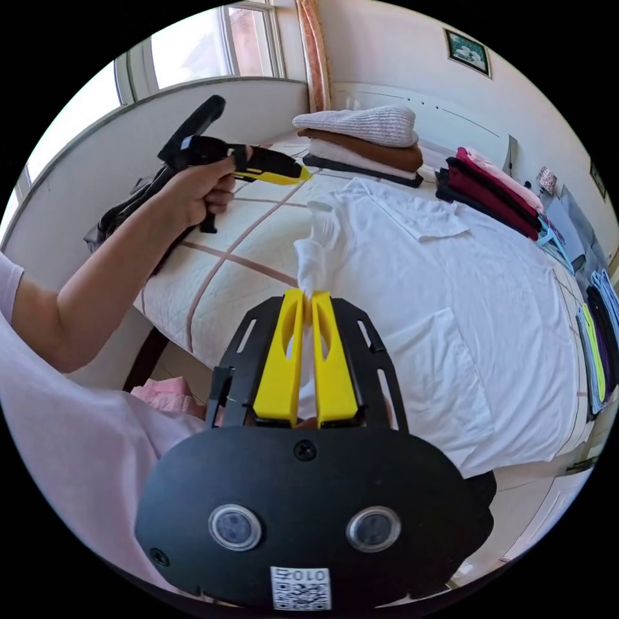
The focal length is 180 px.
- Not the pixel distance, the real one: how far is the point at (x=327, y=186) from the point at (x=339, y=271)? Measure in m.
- 0.313 m.
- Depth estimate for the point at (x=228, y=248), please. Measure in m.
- 0.297 m.
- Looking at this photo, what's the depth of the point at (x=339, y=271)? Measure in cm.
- 25.6 cm.
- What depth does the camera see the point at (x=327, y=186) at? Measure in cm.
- 40.0 cm.
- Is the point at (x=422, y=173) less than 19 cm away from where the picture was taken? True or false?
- False.
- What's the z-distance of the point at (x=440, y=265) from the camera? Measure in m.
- 0.250 m.
